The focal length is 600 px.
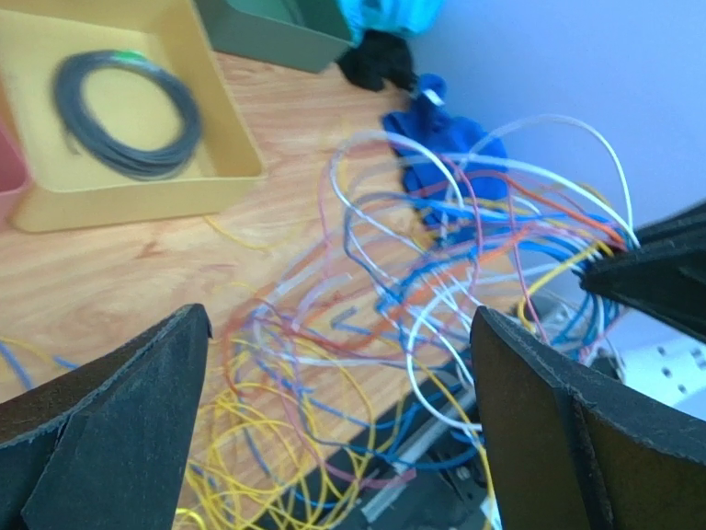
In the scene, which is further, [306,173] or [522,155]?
[522,155]

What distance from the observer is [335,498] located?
0.46 metres

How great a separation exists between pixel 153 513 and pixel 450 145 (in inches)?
27.28

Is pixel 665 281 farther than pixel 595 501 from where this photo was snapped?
Yes

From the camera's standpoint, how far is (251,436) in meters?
0.43

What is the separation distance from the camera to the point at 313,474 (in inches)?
17.90

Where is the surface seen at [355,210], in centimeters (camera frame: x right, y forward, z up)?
(0.2, 60.2, 5.5)

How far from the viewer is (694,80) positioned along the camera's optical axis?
2.258 ft

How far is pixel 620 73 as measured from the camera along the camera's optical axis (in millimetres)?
730

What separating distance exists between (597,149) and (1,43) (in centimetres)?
66.7

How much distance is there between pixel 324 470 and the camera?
45.8cm

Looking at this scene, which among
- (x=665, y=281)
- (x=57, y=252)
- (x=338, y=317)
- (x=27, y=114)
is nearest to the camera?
(x=665, y=281)

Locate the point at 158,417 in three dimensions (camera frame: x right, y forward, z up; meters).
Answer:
(-0.035, 0.107, -0.027)

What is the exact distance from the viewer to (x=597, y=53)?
74.2cm

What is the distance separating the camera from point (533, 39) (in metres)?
0.78

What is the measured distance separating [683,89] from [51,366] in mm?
714

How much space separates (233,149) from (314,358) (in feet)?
0.62

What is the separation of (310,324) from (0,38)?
0.33m

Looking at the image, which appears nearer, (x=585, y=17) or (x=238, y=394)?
(x=238, y=394)

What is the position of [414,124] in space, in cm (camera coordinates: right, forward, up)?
(7.8, 76.6, 18.1)

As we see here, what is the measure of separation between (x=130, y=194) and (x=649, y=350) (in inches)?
17.26

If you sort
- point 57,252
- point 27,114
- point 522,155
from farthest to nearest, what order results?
point 522,155 > point 27,114 > point 57,252

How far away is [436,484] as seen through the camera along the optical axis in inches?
20.99
